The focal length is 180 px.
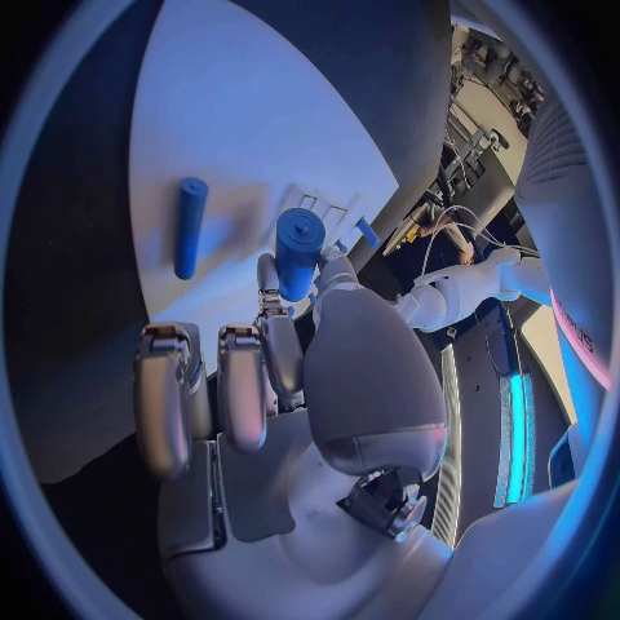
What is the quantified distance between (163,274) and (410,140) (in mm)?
307

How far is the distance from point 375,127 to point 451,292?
0.366 m

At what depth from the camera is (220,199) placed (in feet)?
0.292

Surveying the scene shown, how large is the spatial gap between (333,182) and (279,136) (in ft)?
0.264

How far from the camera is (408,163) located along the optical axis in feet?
0.771

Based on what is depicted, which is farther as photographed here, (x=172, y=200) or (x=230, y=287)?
(x=230, y=287)

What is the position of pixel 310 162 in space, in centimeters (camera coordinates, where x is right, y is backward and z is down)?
(0.4, -11.3, -8.7)

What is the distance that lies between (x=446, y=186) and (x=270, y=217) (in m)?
0.838

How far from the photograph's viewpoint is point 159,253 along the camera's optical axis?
0.081 metres

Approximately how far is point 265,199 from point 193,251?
0.192 ft

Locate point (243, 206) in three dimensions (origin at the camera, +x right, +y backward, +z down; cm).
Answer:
(-4.1, -10.5, -5.5)

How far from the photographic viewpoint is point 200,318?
16.0 centimetres

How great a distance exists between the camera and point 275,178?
106mm

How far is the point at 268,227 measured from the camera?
0.454ft

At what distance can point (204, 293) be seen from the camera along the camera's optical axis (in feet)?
0.456

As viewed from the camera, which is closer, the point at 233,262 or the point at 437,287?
the point at 233,262

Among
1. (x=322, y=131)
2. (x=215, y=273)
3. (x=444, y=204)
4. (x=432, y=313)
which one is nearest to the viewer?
(x=322, y=131)

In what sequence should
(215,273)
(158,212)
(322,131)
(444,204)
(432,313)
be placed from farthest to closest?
(444,204) → (432,313) → (215,273) → (322,131) → (158,212)

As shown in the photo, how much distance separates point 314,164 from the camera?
0.117 m

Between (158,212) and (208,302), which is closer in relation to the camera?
(158,212)

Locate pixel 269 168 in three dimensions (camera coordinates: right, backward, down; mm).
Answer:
(-23, -96, -71)

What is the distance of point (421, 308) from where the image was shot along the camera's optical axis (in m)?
0.334

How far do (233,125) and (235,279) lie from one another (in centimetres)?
11.3
